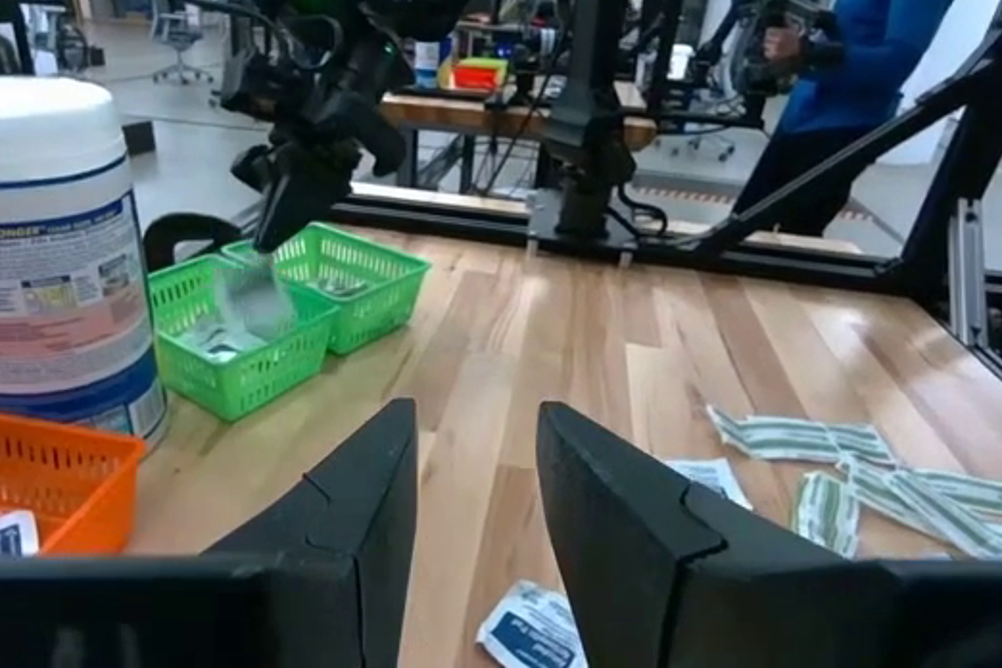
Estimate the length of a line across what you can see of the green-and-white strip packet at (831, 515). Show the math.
Physical span ≈ 4.0 cm
Edge pixels: (793, 515), (857, 515)
Apparent span = 857 - 793 = 64 px
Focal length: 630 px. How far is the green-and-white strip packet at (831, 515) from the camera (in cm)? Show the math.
Depth = focal length · physical span / apparent span = 630 · 4.0 / 64 = 39.4 cm
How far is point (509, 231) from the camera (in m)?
0.765
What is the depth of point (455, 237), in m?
0.781
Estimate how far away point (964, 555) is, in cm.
34.8
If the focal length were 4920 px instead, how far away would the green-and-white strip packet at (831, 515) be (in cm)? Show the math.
Depth = focal length · physical span / apparent span = 4920 · 4.0 / 64 = 307.5 cm
